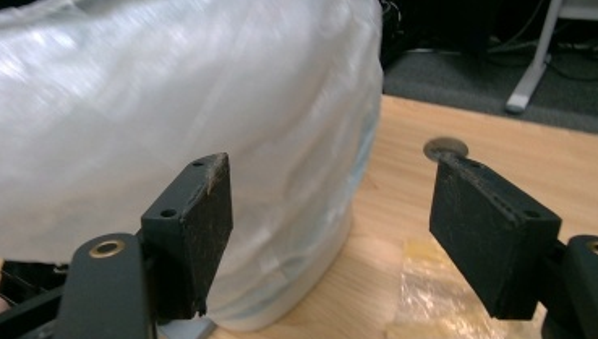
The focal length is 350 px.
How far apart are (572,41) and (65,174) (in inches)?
84.24

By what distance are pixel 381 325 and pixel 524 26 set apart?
72.67 inches

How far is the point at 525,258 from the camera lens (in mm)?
69

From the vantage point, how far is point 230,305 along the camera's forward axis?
0.234 meters

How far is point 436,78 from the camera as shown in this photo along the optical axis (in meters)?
1.673

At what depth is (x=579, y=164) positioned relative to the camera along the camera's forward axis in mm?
356

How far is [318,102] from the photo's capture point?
173 mm

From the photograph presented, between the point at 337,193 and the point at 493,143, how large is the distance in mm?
263

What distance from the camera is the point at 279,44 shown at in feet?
0.475

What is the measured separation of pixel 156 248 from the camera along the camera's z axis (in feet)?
0.230

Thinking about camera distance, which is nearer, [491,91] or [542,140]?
[542,140]

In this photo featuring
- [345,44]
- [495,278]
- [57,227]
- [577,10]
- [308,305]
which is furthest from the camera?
[577,10]

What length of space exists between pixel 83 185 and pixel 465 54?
1986 mm

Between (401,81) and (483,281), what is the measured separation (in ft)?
5.756

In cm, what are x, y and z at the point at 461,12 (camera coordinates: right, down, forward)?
(72.9, -70.8, 155.9)

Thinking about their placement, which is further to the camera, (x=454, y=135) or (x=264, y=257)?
(x=454, y=135)

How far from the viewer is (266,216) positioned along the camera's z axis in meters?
0.192

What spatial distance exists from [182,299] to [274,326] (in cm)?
24.4

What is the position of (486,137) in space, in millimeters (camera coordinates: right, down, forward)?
(223, -39, 412)

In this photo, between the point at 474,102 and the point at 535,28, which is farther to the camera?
the point at 535,28

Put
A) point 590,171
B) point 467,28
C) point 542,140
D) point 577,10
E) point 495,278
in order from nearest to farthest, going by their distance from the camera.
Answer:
1. point 495,278
2. point 590,171
3. point 542,140
4. point 577,10
5. point 467,28

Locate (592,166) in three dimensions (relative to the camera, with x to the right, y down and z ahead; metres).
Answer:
(0.299, -0.003, 0.352)

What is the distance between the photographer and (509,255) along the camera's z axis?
0.232 ft
